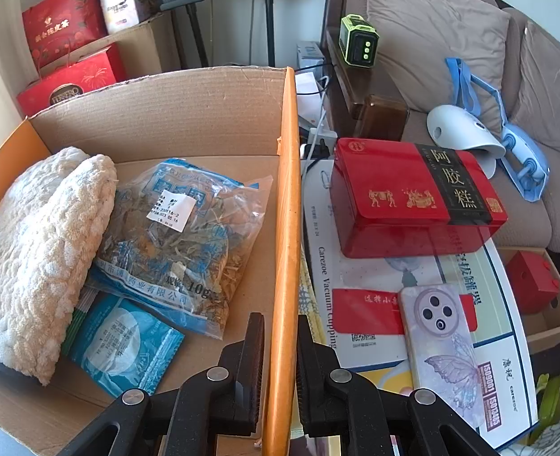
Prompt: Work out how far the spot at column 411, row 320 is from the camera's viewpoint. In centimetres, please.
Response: Approximately 23.4 cm.

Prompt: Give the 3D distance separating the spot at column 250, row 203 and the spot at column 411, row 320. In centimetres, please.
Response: Approximately 18.6 cm.

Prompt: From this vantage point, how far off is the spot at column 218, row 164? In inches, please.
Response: Approximately 9.9 in.

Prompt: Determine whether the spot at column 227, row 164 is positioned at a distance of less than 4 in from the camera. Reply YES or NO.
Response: NO.

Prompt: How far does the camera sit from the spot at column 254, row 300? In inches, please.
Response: Approximately 6.8 in.

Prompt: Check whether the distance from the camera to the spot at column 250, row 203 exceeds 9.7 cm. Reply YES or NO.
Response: YES.

